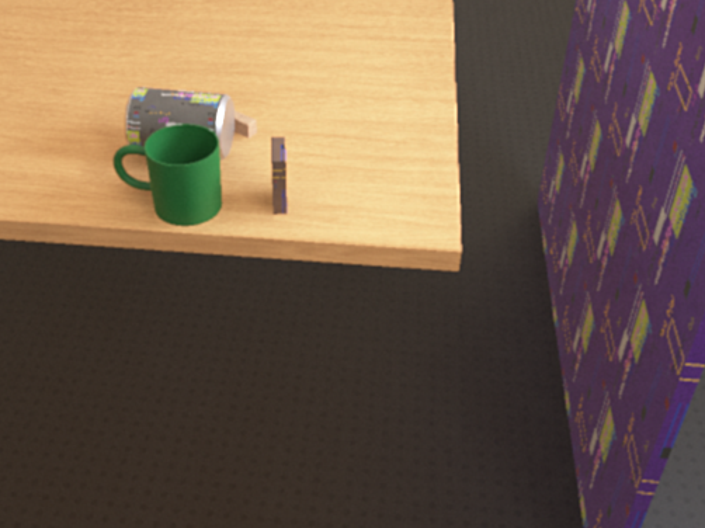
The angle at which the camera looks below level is 42°.
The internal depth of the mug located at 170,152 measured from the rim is 7.5 centimetres.
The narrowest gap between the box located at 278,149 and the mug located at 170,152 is 5.2 centimetres.
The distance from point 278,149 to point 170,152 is 12.2 centimetres.
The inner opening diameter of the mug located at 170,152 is 7.3 centimetres.
